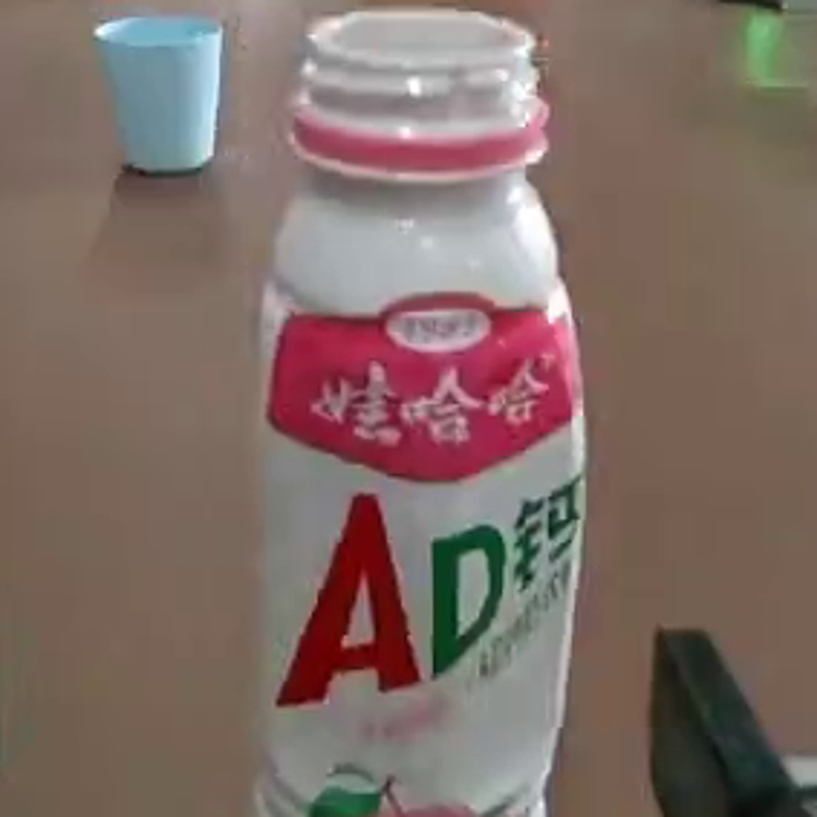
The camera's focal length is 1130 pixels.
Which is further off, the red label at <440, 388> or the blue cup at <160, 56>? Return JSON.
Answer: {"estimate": "blue cup"}
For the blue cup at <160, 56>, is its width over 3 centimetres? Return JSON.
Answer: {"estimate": true}
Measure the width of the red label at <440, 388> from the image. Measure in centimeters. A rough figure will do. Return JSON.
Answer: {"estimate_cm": 3}
